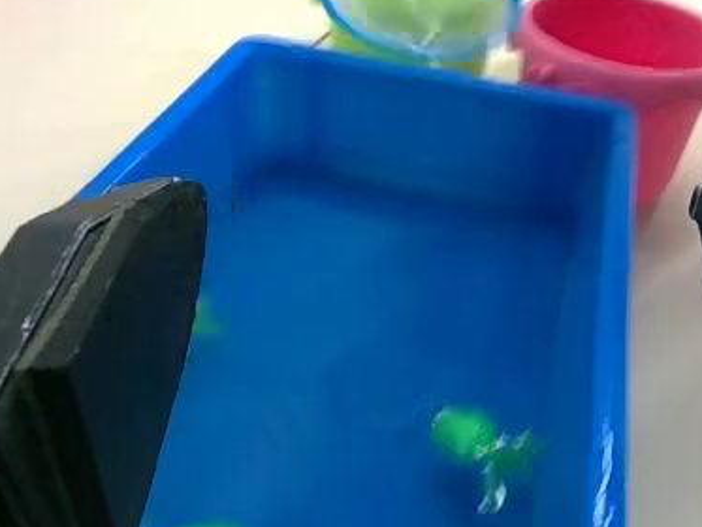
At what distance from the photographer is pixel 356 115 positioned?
34.1 centimetres

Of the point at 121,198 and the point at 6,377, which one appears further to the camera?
the point at 121,198

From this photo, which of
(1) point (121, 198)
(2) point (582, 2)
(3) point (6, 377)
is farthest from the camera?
(2) point (582, 2)

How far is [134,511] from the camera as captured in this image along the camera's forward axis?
74mm

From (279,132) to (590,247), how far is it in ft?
0.539

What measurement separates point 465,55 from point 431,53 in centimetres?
2.0

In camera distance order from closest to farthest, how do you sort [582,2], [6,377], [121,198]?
[6,377]
[121,198]
[582,2]

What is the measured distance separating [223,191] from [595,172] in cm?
16.6

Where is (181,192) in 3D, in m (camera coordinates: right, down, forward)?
(-0.020, -0.008, 0.088)

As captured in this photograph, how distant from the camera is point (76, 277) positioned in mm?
66

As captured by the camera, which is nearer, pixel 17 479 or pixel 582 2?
pixel 17 479

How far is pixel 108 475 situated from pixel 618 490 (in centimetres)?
13.6

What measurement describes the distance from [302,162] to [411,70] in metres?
0.072

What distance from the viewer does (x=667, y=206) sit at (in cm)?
36.9

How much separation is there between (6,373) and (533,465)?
19.9cm

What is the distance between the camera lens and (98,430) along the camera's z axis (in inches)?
2.53

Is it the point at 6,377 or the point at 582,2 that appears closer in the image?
the point at 6,377

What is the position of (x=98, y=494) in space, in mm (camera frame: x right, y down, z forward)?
(-22, 20, 66)

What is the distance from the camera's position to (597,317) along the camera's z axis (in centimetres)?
20.6

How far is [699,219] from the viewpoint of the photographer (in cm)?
9.4

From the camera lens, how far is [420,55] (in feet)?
1.172

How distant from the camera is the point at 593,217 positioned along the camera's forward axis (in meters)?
0.276

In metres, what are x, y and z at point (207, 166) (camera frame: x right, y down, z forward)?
(-0.062, -0.042, 0.321)
